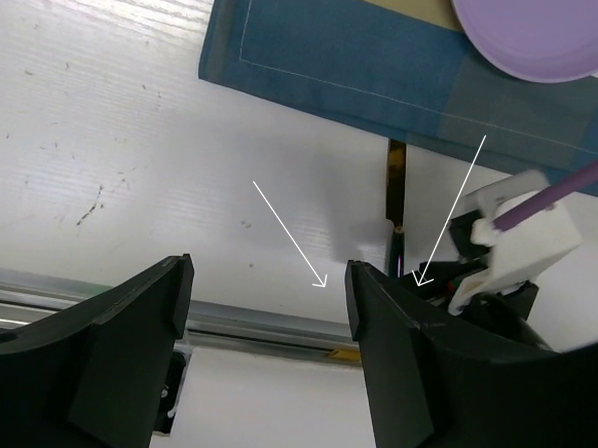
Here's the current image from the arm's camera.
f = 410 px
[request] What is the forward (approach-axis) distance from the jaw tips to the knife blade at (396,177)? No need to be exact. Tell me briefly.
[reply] Roughly 17 centimetres.
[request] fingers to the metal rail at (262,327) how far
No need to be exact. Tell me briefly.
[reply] Looks like 25 centimetres.
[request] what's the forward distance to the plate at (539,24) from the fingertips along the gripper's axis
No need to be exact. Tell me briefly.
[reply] Around 23 centimetres forward.
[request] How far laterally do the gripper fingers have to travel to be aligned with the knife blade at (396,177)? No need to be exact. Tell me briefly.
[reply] Just about 10 centimetres right.
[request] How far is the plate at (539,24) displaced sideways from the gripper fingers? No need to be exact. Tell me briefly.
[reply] It comes to 20 centimetres right.
